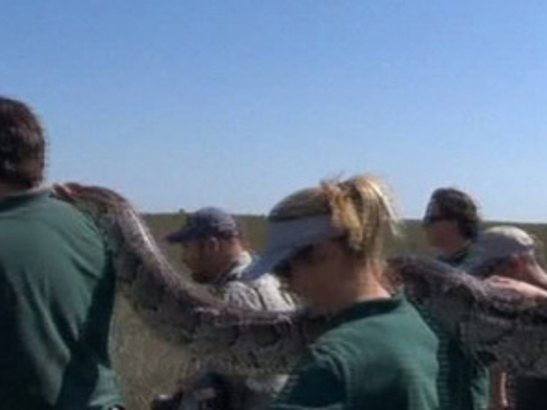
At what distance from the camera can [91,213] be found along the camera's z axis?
17.8 ft

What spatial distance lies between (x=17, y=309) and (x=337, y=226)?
173 centimetres

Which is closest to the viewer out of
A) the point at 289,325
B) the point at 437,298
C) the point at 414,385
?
the point at 414,385

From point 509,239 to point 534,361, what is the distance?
7.32ft

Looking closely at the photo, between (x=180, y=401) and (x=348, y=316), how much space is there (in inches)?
136

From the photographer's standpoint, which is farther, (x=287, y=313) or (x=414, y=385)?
(x=287, y=313)

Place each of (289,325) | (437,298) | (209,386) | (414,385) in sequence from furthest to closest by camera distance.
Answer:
(209,386) > (289,325) > (437,298) > (414,385)

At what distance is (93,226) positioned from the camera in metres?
5.15

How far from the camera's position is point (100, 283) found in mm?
4976

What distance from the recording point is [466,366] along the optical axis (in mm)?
3794

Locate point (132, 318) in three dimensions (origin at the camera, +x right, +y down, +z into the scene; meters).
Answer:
(-1.68, 1.35, 14.99)

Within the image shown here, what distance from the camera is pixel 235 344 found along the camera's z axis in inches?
218

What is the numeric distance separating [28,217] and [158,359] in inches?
290

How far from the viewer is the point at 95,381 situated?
4837 millimetres

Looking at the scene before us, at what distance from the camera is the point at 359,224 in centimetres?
333

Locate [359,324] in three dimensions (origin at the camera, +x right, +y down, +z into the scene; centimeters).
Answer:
(22, 30, 319)

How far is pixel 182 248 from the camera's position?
7.07 meters

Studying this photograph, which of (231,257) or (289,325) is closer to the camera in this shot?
(289,325)

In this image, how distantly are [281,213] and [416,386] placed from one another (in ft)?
1.91

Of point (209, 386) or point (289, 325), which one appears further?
point (209, 386)

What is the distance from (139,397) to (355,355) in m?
7.50

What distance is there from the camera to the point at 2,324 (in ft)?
15.0

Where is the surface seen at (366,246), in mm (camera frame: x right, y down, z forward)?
(250, 112, 3367)
